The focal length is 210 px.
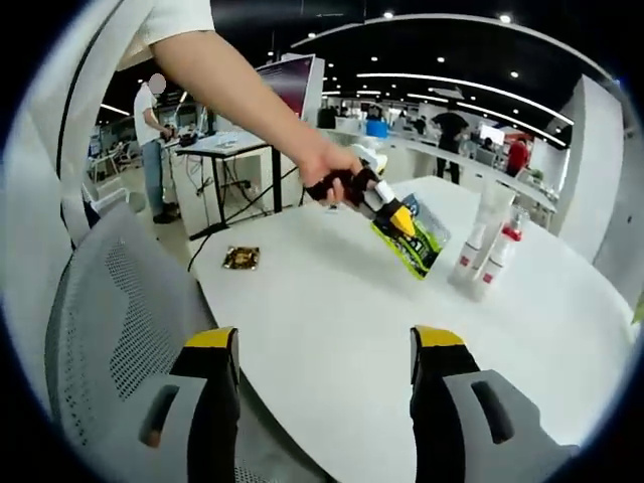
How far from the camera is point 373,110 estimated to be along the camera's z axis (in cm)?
410.7

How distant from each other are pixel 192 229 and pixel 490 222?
6.409ft

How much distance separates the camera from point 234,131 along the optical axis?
23.36 inches

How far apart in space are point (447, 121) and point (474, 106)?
2181 millimetres

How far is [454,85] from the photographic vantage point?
3.465 m

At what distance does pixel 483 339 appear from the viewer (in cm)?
22.0

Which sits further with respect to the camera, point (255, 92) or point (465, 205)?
point (465, 205)

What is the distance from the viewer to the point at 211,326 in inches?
9.49

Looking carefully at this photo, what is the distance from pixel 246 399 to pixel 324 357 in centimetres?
10.3

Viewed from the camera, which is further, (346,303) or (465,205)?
(465,205)

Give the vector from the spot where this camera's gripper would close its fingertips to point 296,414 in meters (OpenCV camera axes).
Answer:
(-0.039, 0.118, 0.027)

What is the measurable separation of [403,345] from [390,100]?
218.31 inches

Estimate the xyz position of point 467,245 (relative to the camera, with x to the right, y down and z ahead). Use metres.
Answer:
(0.232, 0.011, 0.289)

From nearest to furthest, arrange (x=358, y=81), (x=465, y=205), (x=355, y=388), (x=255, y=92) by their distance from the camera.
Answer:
1. (x=355, y=388)
2. (x=255, y=92)
3. (x=465, y=205)
4. (x=358, y=81)

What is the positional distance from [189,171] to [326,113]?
2.766 m

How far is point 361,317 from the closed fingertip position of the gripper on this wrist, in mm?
154

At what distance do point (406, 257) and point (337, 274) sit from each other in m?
0.112

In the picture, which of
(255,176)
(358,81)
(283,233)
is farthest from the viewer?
(358,81)

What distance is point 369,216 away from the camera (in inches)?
13.07

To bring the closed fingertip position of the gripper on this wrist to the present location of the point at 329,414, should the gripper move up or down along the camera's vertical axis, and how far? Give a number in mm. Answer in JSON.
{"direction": "down", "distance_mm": 119}

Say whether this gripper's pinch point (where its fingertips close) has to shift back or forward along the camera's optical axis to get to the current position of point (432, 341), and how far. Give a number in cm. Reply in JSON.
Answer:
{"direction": "back", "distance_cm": 4.3}

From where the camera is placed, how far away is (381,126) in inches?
108.22

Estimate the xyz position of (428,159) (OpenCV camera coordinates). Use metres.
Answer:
(1.604, -1.211, 2.845)

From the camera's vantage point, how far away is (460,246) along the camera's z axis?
0.435 m

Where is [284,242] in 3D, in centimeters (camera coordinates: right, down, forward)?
(-7.7, 0.8, 40.8)

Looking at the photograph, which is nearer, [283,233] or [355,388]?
[355,388]

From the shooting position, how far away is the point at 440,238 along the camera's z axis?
33.5 cm
